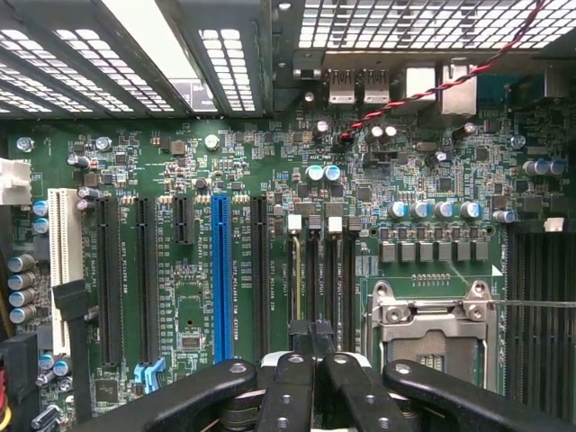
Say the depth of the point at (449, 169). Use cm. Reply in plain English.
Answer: The point at (449, 169) lies at roughly 19.7 centimeters from the camera.
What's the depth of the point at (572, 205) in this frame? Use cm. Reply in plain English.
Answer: The photo places the point at (572, 205) at a depth of 20.1 centimeters.
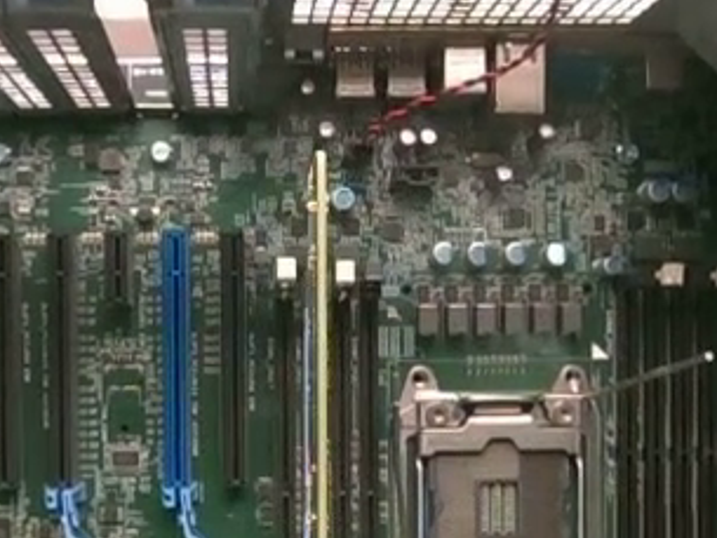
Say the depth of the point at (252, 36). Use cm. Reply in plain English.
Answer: The point at (252, 36) lies at roughly 25.2 centimeters from the camera.
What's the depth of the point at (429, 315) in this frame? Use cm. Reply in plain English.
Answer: The photo places the point at (429, 315) at a depth of 33.5 centimeters.
